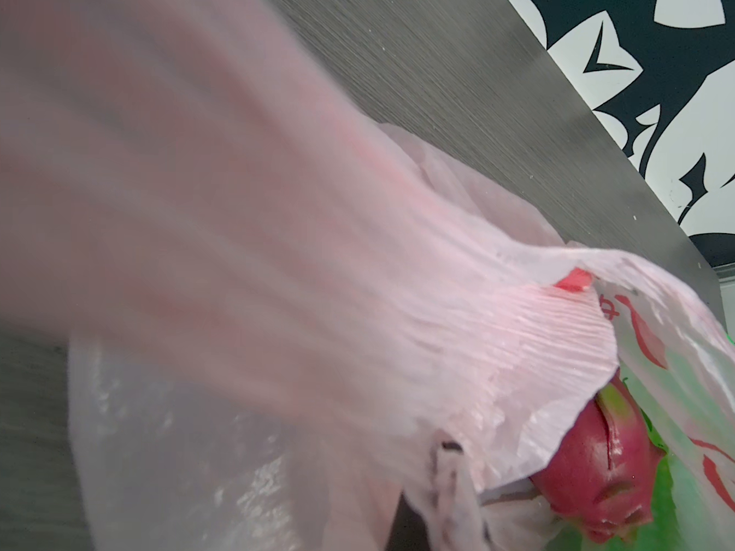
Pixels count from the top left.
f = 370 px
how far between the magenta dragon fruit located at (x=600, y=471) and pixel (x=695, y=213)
72.0 cm
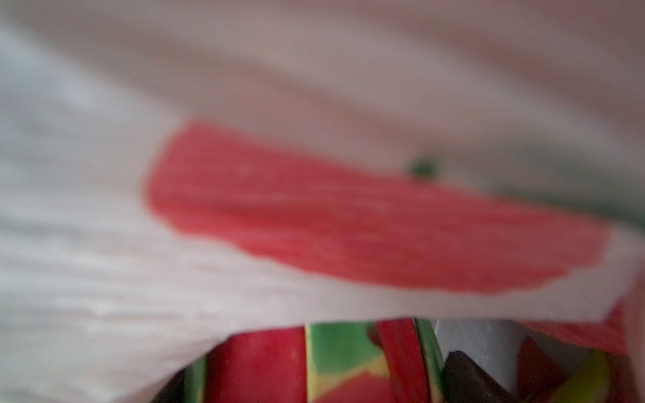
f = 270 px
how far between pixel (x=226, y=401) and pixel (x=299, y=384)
2.0 cm
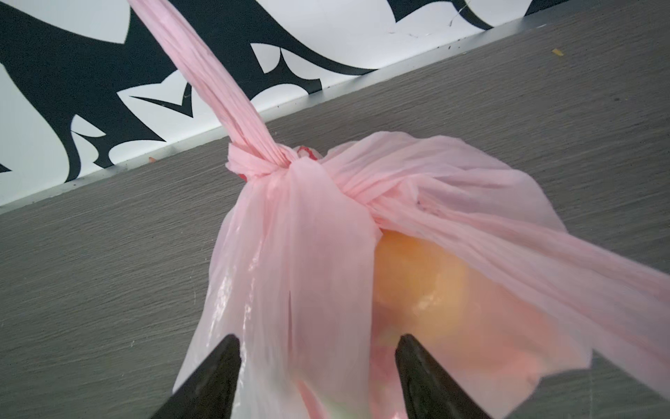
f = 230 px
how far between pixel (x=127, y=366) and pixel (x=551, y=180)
46.7 cm
